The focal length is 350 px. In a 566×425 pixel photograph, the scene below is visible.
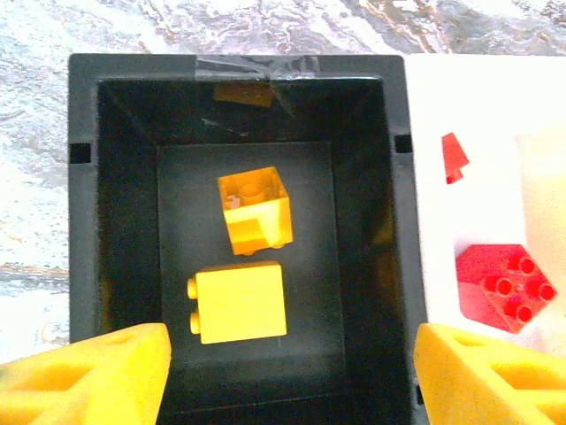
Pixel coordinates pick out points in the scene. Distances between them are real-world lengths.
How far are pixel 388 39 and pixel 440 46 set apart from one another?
3.5 centimetres

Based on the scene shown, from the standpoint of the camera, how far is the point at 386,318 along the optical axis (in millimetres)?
138

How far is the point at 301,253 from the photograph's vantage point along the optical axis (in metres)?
0.196

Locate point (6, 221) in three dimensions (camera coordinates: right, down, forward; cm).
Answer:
(-14.8, 0.5, 18.1)

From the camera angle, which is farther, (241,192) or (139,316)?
(241,192)

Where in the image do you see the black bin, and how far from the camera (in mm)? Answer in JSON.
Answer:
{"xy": [84, 222], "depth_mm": 111}

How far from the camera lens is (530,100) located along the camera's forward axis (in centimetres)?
15.7

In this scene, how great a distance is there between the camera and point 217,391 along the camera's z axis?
0.184m

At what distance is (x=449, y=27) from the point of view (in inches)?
8.77

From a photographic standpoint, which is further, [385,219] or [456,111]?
[456,111]

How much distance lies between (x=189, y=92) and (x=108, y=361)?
95mm

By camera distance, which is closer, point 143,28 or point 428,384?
point 428,384

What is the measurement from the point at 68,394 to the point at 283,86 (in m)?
0.111

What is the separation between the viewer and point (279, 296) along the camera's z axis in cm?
15.7

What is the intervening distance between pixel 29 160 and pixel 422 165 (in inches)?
7.77

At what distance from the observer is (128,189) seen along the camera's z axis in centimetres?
14.1

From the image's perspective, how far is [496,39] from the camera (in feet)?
0.742

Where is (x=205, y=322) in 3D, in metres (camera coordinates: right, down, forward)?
(-0.036, 0.048, 0.153)
